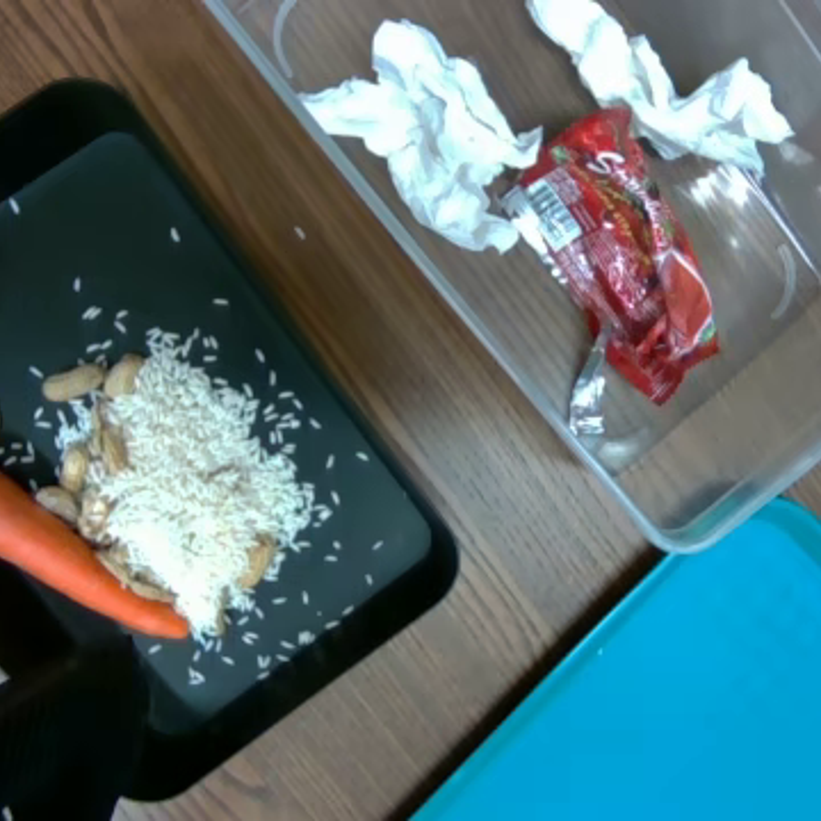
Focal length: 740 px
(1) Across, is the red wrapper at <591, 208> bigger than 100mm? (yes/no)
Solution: no
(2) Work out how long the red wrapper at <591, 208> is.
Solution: 123mm
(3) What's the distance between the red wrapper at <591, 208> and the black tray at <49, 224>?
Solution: 246mm
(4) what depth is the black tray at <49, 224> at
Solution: 330mm
